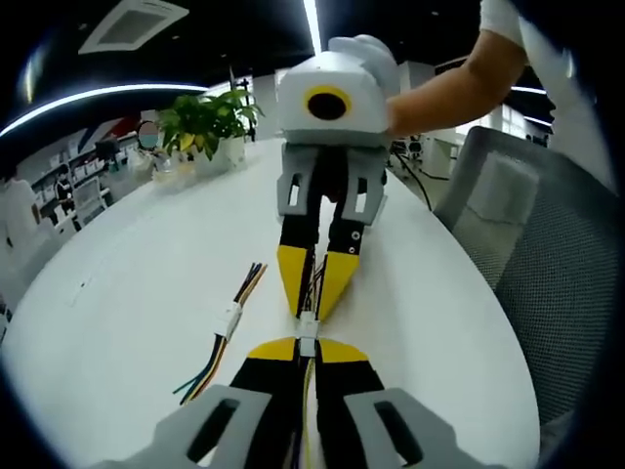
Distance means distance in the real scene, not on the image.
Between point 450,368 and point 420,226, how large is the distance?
20.7cm

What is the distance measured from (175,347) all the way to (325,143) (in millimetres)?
207

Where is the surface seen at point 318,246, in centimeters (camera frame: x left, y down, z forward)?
(-1.1, 0.4, 24.1)

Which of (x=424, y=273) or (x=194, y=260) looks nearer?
(x=424, y=273)

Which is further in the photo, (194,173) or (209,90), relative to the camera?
(209,90)

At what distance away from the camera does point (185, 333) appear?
14.5 centimetres

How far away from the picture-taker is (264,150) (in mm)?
1004

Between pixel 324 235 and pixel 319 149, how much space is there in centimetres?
12.8

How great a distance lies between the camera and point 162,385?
0.099 metres

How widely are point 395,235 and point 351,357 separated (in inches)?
7.84

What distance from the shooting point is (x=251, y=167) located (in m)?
0.654

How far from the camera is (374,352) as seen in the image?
0.418 feet

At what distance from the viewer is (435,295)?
16.2 centimetres

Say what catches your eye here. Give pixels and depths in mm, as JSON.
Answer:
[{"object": "clamped connectors", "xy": [308, 332], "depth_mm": 126}]

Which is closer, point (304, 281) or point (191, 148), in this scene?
point (304, 281)

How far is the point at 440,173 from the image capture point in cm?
297.9

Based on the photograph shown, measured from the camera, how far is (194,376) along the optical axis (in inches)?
4.41

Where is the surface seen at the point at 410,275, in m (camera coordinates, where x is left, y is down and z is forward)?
(-0.101, 0.032, 0.188)
